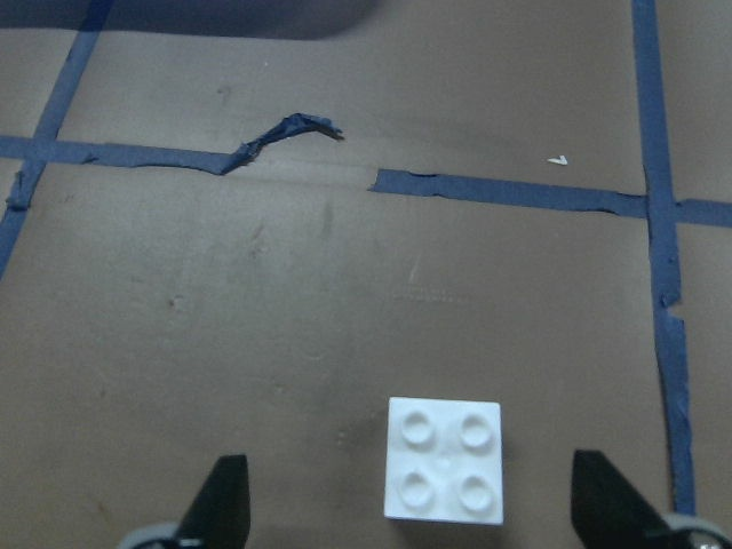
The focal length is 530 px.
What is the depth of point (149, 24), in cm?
23.5
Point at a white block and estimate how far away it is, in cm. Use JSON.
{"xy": [443, 446], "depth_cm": 15.0}
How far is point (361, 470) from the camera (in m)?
0.166
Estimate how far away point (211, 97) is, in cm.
22.0
